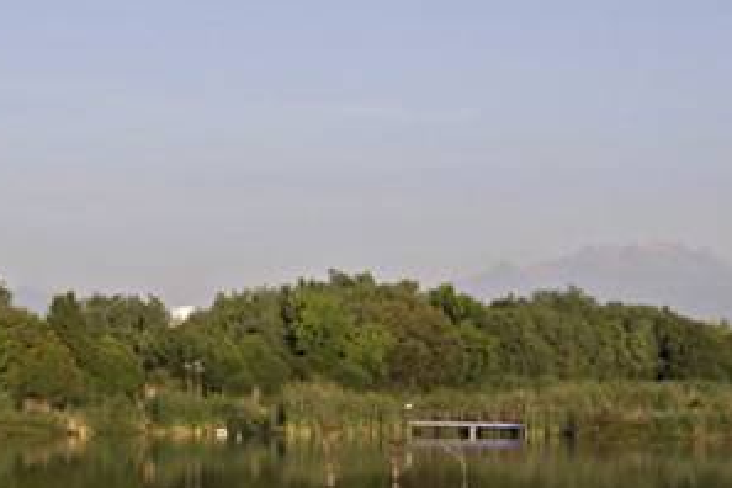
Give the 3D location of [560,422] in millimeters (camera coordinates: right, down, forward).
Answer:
(6466, 5954, 64529)

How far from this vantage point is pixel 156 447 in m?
55.3

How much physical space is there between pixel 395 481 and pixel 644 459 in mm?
13501

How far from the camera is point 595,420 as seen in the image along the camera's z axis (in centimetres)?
6424

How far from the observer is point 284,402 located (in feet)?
214

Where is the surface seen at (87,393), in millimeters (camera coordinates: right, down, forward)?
(-8968, 4805, 61473)

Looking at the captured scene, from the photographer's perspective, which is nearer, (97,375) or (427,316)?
(97,375)

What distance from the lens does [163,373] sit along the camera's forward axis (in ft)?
229

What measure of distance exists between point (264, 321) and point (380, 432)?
45.3 ft

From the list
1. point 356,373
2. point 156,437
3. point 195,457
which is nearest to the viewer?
point 195,457

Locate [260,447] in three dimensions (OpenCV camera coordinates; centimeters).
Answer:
(-306, 589, 5553)

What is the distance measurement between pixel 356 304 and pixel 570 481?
36.5 m

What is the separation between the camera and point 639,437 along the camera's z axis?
63514mm

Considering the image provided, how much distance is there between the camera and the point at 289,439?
6077 centimetres

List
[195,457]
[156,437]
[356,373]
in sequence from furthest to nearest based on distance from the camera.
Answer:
1. [356,373]
2. [156,437]
3. [195,457]

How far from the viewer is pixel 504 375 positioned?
78905mm

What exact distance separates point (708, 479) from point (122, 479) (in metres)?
13.6

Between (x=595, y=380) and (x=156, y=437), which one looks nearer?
(x=156, y=437)

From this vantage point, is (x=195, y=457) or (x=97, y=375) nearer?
(x=195, y=457)

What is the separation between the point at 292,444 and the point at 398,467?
11.2m

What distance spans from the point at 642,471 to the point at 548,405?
59.8ft

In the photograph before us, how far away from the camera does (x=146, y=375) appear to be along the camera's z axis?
68.2 metres

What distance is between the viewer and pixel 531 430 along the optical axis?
63723mm
